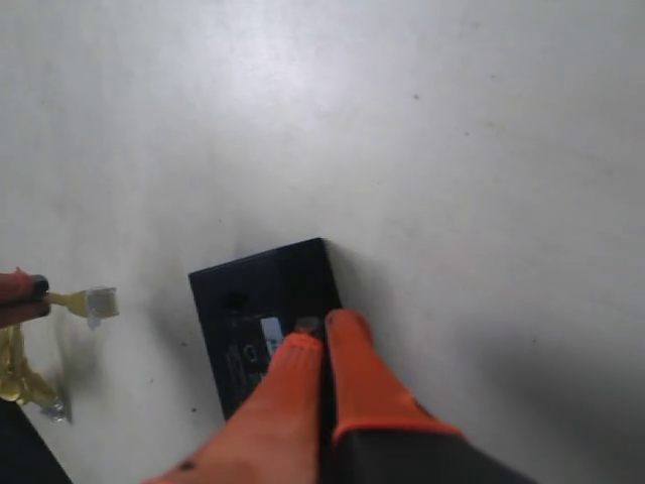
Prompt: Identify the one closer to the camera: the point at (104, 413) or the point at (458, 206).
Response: the point at (458, 206)

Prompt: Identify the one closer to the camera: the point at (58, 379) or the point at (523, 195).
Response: the point at (523, 195)

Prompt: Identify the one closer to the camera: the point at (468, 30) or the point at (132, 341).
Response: the point at (468, 30)

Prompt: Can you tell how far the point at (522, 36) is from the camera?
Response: ~128mm

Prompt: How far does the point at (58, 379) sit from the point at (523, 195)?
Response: ~386mm

